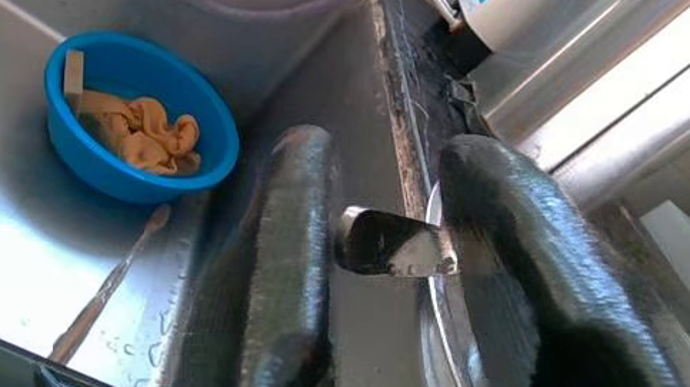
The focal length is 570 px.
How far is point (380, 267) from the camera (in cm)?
9.6
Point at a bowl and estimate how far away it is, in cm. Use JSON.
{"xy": [125, 66], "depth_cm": 49.5}
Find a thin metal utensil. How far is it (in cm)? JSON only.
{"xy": [67, 342], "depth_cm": 34.8}
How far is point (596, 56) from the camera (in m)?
0.318
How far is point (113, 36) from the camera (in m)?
0.485
